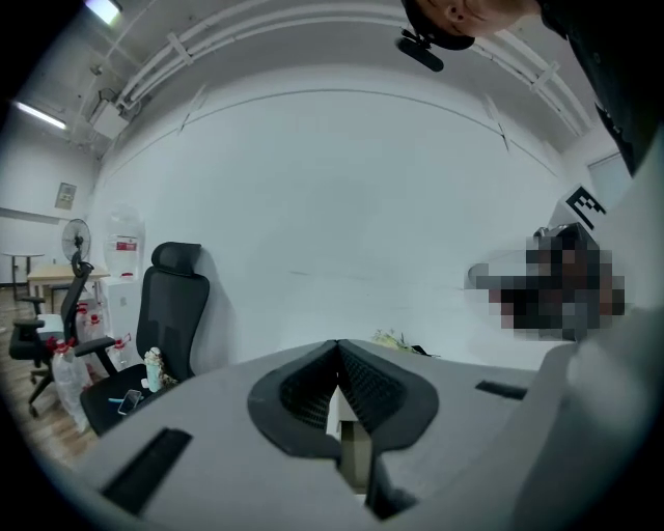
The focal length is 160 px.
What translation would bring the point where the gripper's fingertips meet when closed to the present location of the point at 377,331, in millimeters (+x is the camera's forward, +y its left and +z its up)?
(516, -180, -239)

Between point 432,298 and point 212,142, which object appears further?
point 212,142

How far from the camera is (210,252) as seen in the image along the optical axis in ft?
2.247

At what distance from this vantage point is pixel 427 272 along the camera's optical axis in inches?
24.43

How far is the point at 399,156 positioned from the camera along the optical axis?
2.095 feet

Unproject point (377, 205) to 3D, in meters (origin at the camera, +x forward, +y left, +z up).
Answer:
(0.641, -0.190, 0.249)

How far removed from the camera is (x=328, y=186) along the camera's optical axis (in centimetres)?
65.7

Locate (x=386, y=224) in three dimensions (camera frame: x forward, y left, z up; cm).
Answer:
(63.7, -22.7, 16.5)

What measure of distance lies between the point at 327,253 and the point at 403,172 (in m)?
0.520

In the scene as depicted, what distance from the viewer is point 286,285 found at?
65.5cm

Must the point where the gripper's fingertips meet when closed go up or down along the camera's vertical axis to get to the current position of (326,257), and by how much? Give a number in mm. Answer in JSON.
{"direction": "up", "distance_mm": 76}

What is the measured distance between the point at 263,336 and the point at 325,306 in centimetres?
33.4

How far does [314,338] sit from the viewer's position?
2.098ft

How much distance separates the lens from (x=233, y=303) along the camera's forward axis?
0.668 meters

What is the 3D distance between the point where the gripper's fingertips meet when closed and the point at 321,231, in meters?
0.577

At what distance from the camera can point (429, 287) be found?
61.8 cm

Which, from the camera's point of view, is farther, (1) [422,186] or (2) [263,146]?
(2) [263,146]

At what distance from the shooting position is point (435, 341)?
607 millimetres

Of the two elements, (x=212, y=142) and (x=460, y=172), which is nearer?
(x=460, y=172)

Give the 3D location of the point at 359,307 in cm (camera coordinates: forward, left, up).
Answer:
(63.4, -11.0, -18.5)

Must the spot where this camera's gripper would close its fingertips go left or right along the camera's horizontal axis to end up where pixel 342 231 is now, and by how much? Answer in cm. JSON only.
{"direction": "right", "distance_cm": 3.3}

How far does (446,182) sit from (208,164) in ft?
4.393

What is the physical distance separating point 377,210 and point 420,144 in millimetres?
466

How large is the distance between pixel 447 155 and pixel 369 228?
624mm

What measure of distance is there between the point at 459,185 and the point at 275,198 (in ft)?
2.981
